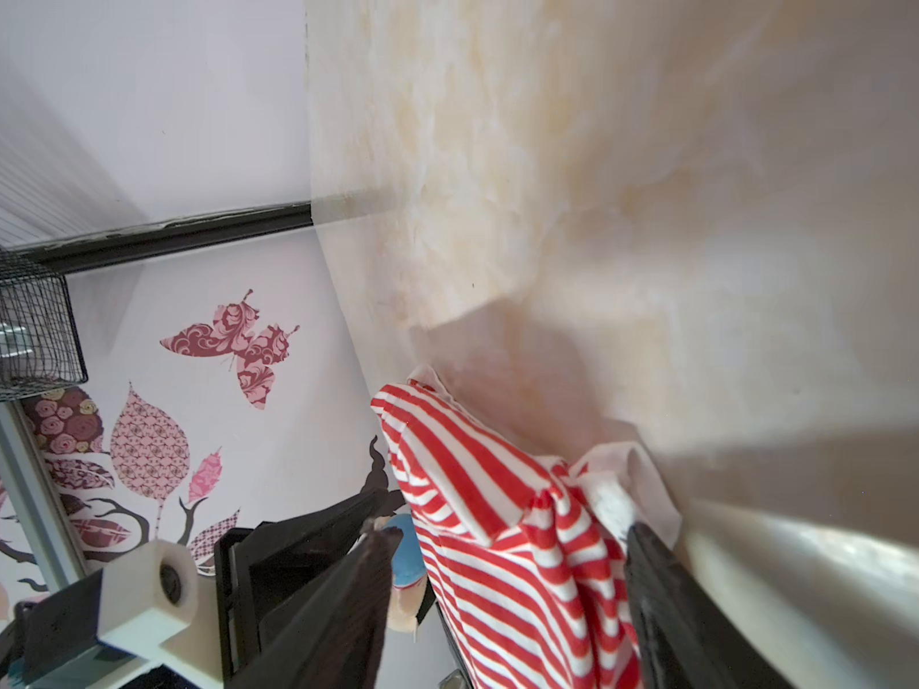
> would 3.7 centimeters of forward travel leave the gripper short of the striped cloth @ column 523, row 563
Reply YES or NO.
NO
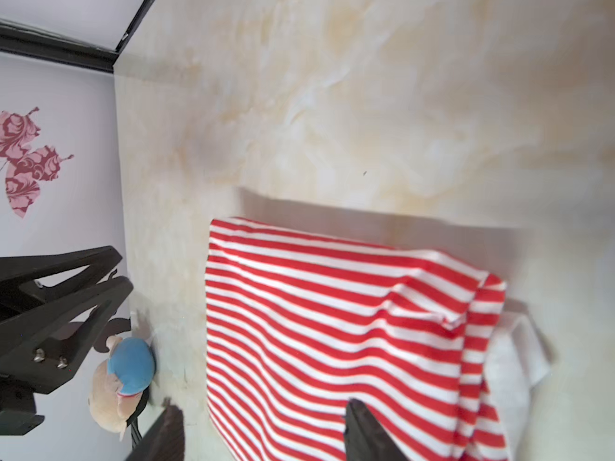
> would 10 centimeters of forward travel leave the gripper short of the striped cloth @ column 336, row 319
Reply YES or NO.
NO
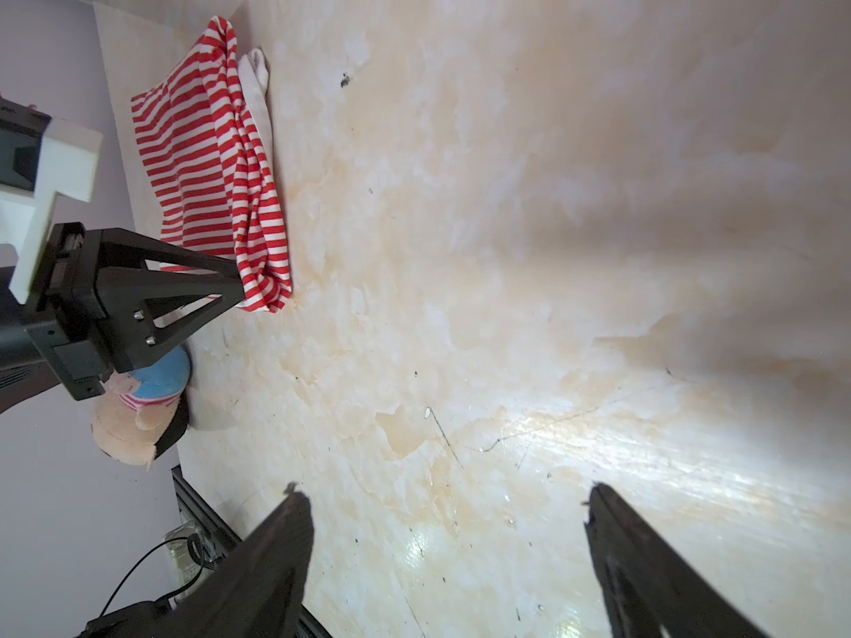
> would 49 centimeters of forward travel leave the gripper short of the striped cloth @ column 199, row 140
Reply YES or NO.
NO
